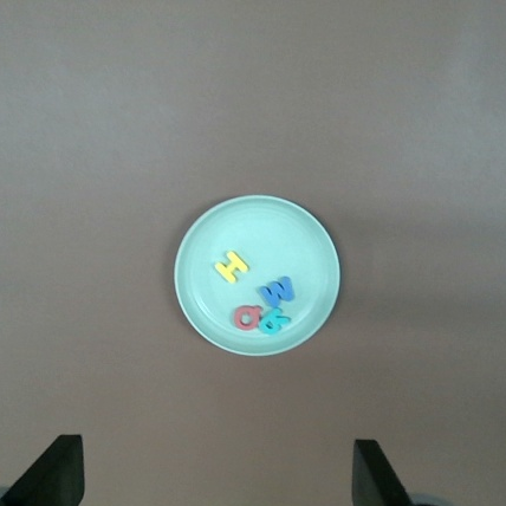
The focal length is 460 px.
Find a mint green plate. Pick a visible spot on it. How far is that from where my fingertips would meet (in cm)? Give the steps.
Where the fingertips would meet: at (219, 462), depth ≈ 16.4 cm
Mint green plate: at (272, 233), depth ≈ 56.9 cm
Forward = object depth - fingertip depth = 56.9 - 16.4 = 40.5 cm
Right of the fingertips ≈ 4.0 cm
Down from the fingertips ≈ -13.1 cm
Distance = sqrt(forward^2 + right^2 + down^2) = sqrt(40.5^2 + 4.0^2 + (-13.1)^2) = 42.8 cm
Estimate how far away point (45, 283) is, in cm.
58.0
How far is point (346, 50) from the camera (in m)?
0.519
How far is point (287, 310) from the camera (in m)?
0.592
